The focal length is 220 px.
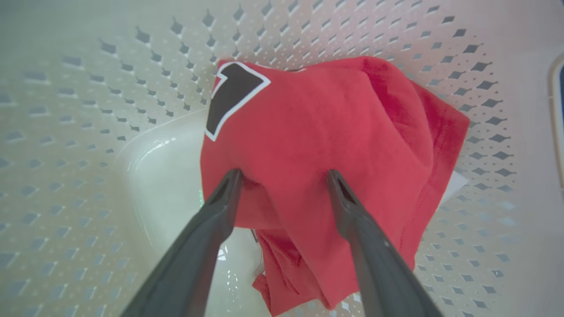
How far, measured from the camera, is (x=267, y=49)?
124mm

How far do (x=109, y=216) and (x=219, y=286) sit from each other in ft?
0.36

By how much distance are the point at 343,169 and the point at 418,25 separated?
0.11m

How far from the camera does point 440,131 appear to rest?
15.0cm

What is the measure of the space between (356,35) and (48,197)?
196 millimetres

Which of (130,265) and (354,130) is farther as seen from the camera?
(130,265)

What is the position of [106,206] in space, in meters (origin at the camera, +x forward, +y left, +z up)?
(0.139, 0.120, -0.026)

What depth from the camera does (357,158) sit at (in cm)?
11.8

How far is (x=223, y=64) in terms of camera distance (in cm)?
11.8

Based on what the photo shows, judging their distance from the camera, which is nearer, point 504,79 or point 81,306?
point 81,306

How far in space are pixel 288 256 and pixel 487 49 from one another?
18.1cm

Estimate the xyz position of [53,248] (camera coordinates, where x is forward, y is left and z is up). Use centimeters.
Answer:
(9.4, 11.0, -3.8)

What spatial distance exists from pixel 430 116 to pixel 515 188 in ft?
0.25

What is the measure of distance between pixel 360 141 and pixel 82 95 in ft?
0.45

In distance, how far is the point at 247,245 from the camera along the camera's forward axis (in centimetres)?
19.5

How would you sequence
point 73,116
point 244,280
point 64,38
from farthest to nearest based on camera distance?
point 244,280 > point 73,116 > point 64,38

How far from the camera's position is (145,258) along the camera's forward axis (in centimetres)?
16.0

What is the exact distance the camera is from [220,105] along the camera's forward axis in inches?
4.53

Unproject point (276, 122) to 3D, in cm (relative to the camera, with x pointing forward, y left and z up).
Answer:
(11.2, 0.3, 2.4)

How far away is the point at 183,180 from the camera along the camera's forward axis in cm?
17.8

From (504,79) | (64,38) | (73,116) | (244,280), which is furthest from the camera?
(244,280)

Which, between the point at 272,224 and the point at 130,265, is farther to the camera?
the point at 130,265

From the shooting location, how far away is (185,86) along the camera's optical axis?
130 millimetres
